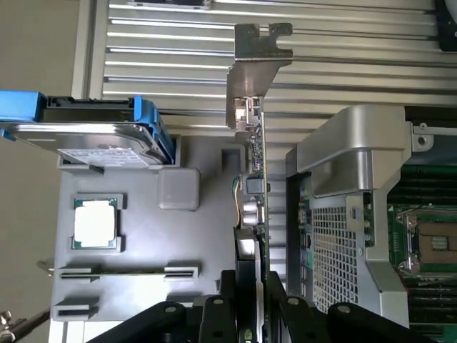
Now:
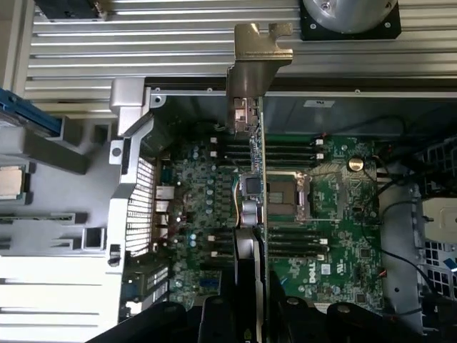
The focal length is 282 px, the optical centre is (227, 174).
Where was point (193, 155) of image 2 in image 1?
hidden
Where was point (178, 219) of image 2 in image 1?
hidden
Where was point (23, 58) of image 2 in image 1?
[98, 52]
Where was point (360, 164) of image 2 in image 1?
out of view
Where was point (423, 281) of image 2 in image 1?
out of view
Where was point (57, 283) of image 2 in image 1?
out of view
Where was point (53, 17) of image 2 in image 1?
[142, 0]
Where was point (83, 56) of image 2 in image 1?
[178, 53]
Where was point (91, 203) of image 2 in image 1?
[206, 249]
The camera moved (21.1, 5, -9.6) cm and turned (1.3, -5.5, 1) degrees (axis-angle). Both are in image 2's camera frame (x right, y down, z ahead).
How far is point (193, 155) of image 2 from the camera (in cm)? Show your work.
Same point in image 1: hidden, so can't triangulate
Depth ≈ 40.7 cm
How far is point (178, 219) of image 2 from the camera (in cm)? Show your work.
Same point in image 1: hidden, so can't triangulate
Depth ≈ 38.5 cm
